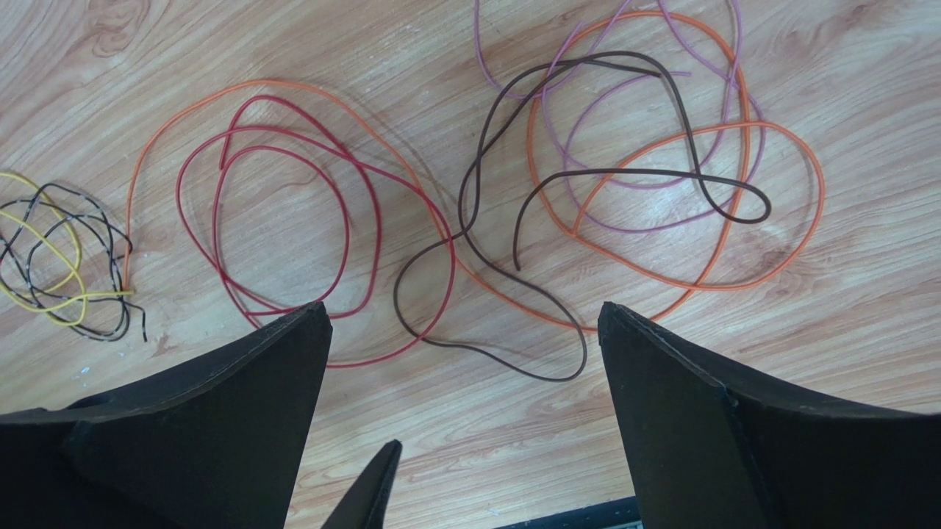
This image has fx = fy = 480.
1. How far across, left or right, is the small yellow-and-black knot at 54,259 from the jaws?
left: 26.2cm
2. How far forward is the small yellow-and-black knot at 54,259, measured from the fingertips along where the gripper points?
11.0cm
